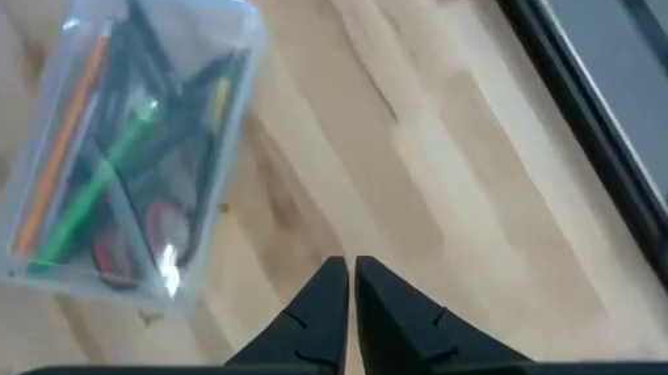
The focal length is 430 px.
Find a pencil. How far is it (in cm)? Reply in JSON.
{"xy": [46, 186], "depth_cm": 29.4}
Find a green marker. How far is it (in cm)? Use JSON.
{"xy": [78, 213], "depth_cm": 29.4}
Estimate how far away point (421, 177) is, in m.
0.328
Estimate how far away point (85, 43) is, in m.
0.310
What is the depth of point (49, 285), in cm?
28.6
